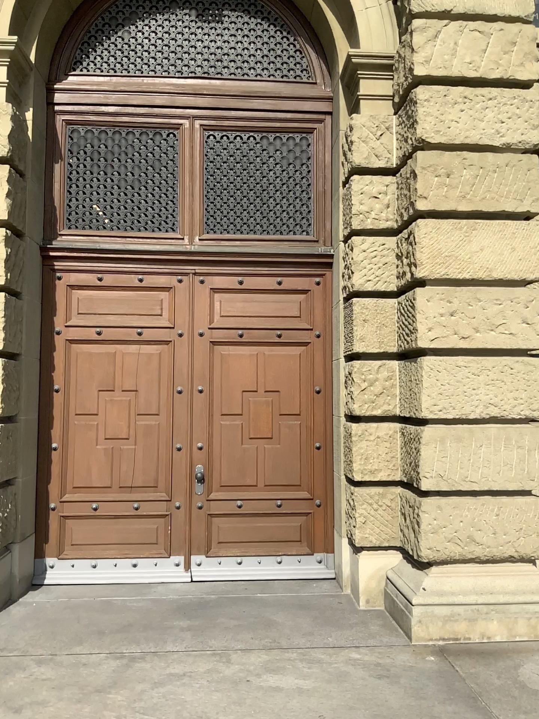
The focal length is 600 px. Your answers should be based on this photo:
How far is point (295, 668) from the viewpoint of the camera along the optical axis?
3588 millimetres

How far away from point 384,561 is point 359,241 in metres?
2.54

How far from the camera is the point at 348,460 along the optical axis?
16.1 ft

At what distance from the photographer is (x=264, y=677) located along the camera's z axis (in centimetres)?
346

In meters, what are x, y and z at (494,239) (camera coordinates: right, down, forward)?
(1.66, -0.83, 4.39)

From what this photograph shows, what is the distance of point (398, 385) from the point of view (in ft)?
15.1

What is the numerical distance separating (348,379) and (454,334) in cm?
95

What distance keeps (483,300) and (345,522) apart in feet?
6.92

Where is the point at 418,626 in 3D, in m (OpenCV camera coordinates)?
(1.00, 1.84, 4.00)

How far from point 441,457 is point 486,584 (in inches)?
35.1

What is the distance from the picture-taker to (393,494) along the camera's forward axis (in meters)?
4.62

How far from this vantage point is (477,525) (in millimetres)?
4246

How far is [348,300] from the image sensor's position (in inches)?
196

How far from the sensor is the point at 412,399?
4.53 metres

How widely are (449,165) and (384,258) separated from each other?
2.73 ft

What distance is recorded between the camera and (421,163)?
14.8 ft

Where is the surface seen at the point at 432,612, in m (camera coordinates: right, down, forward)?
(1.10, 1.75, 4.02)
